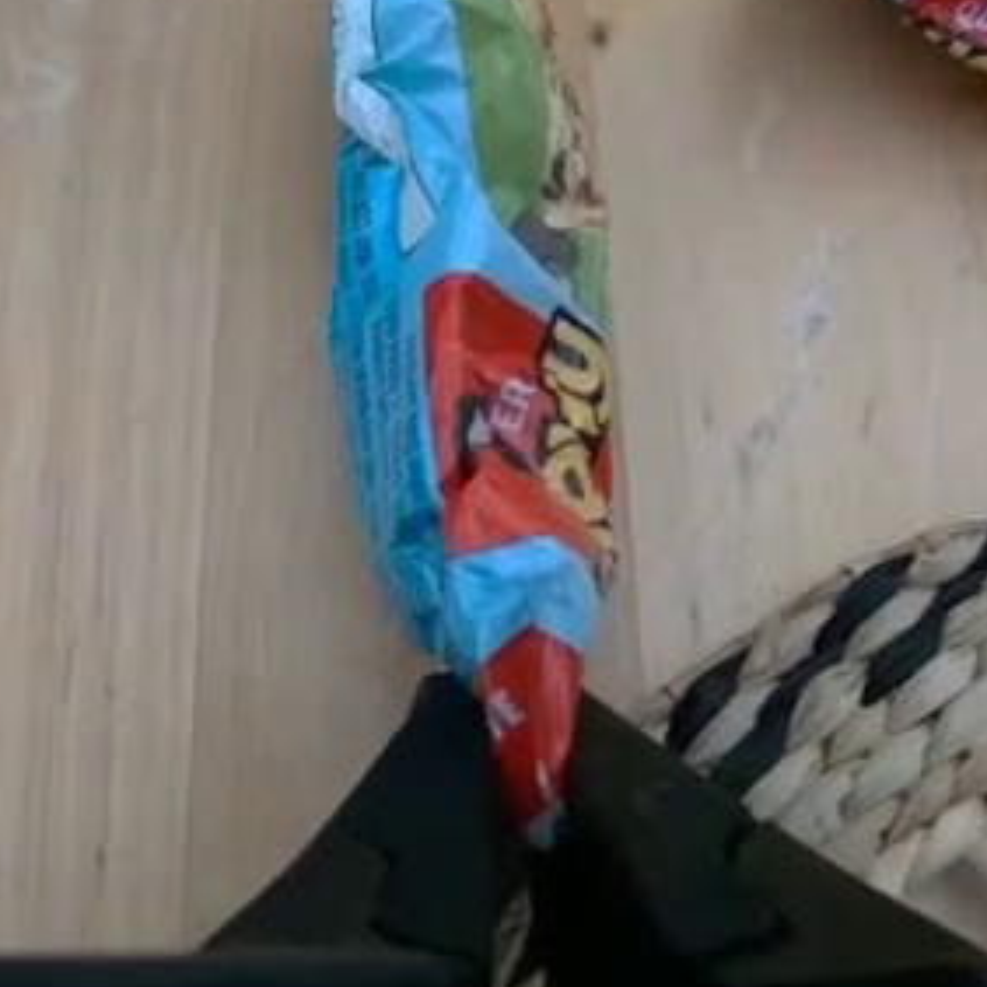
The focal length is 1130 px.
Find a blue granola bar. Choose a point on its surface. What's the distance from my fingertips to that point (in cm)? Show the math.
Where the fingertips would meet: at (504, 718), depth ≈ 10.9 cm
Blue granola bar: at (467, 418), depth ≈ 9.6 cm
Forward = object depth − fingertip depth = 9.6 − 10.9 = -1.3 cm
Right of the fingertips ≈ -0.4 cm
Down from the fingertips ≈ -2.8 cm
Distance = √(forward² + right² + down²) = √((-1.3)² + (-0.4)² + (-2.8)²) = 3.1 cm
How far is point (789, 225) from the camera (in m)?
0.139
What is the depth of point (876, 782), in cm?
10.8
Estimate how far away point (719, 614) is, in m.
0.119
